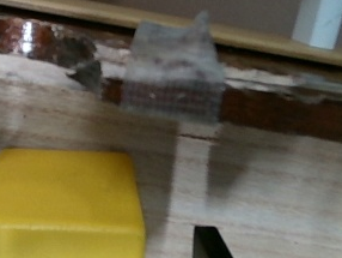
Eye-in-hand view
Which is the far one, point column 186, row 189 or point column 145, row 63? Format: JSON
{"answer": "point column 186, row 189"}
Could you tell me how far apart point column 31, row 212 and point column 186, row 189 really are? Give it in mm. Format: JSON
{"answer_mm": 68}
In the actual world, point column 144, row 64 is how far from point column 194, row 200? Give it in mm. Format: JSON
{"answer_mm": 101}
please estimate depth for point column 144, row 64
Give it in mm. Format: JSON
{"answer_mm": 95}
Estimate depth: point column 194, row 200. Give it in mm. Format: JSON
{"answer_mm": 187}
